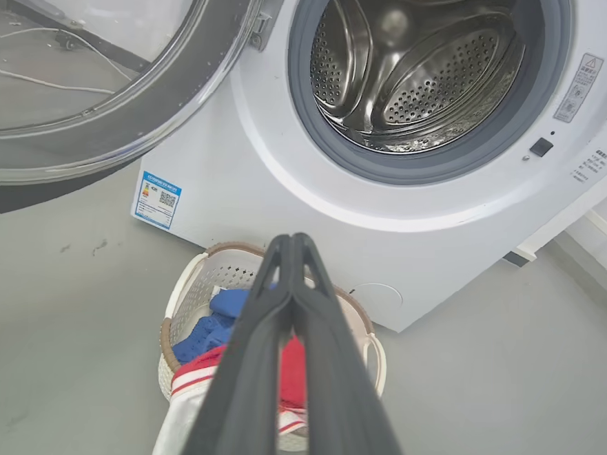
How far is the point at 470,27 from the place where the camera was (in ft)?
2.311

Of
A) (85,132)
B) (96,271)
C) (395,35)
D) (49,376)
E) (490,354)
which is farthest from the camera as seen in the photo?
(490,354)

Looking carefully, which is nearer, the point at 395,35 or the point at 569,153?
the point at 569,153

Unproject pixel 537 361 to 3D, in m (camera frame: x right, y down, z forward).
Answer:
(0.667, 0.382, 0.940)

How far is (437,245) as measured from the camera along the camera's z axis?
1.874 ft

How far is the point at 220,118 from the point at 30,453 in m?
0.474

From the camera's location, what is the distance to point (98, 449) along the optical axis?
0.409 metres

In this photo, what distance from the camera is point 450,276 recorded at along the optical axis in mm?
611

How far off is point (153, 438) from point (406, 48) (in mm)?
863

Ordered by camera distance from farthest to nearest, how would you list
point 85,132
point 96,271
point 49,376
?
point 96,271, point 49,376, point 85,132

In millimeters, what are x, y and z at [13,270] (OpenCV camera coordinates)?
(-444, 67, 507)

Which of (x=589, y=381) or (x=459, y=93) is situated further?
(x=589, y=381)

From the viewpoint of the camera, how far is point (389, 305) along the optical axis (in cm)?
68.8

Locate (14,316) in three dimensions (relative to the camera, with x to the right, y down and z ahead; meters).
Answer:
(-0.406, 0.126, 0.465)

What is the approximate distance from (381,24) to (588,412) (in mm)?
1142

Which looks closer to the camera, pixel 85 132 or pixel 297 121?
pixel 85 132

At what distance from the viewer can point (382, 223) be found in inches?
22.37

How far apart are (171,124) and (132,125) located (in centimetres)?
3.6

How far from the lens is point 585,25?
1.194 feet

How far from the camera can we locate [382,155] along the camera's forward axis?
0.517m

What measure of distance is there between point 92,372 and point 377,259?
0.471 m

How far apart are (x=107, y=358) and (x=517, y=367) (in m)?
0.959

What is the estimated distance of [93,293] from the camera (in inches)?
21.06
